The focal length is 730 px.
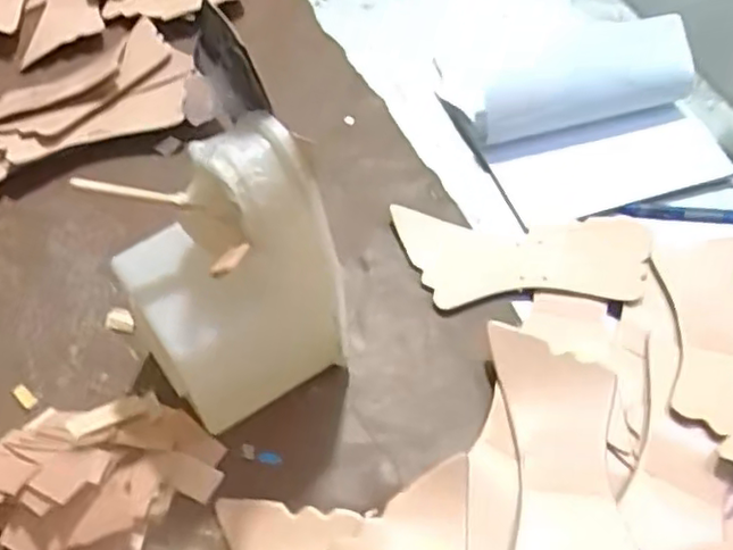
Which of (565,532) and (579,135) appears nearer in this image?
(565,532)

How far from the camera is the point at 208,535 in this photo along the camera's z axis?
0.478 m

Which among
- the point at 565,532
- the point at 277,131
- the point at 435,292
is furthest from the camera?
the point at 435,292

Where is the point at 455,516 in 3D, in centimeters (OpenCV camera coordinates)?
(5.6, 15.3, 46.6)

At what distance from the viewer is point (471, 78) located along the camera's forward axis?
0.804m

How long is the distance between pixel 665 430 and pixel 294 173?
0.313 meters

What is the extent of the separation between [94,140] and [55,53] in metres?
0.158

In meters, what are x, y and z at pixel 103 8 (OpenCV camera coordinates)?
(-0.290, -0.294, 0.810)

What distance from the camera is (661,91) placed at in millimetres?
689

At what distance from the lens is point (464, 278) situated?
1.945ft

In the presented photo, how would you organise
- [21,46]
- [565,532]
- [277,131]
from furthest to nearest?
[21,46], [565,532], [277,131]

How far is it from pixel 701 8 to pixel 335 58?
1.254 feet

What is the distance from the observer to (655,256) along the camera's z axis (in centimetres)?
60.3

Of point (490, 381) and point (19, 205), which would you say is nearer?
point (490, 381)

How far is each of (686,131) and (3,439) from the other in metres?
0.630

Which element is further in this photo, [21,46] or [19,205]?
[21,46]

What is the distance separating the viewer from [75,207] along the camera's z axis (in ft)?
2.109

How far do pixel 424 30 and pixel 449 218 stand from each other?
28.1 centimetres

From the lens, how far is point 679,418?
509 millimetres

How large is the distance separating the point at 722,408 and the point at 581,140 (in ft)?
0.967

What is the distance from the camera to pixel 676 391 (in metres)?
0.522

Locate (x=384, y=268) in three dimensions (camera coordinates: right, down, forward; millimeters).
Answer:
(15, -5, 613)

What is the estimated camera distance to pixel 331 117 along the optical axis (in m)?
0.713
